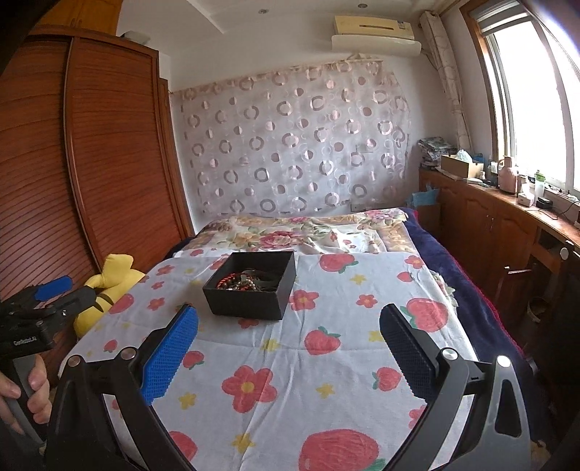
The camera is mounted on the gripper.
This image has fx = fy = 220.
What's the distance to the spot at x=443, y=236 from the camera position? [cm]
155
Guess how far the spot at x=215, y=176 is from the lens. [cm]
218
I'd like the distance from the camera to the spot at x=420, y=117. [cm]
166
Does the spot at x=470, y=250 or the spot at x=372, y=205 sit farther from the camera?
spot at x=372, y=205
